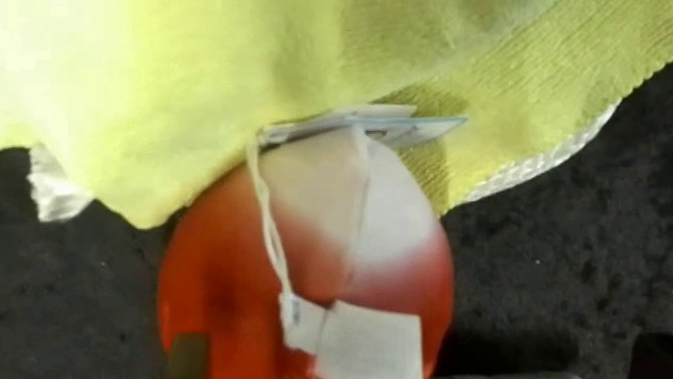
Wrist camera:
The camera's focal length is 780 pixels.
is pixel (x=188, y=31) behind pixel (x=470, y=250) depth-wise No
What is the direct line distance between the red-and-white stuffed radish at (x=305, y=290) and pixel (x=470, y=250)? Round it. As the crow flies, the red-and-white stuffed radish at (x=305, y=290) to pixel (x=470, y=250) is 11 centimeters.
Is pixel (x=114, y=11) nearer to the camera than the red-and-white stuffed radish at (x=305, y=290), or the other way round? Measured from the camera, the closer of the red-and-white stuffed radish at (x=305, y=290) and pixel (x=114, y=11) is pixel (x=114, y=11).
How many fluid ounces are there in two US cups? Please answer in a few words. Sixteen US fluid ounces.
How far is pixel (x=162, y=355) from where the picture was taken? Round it. The photo places pixel (x=162, y=355) at a depth of 28 centimeters.
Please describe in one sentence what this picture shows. The picture shows a rounded red-and-white object with white tags attached, lying on a dark surface beside a yellow-green cloth.
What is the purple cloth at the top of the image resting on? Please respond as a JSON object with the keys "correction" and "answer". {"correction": "The cloth is yellow-green, not purple.", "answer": "It is resting on a dark surface."}
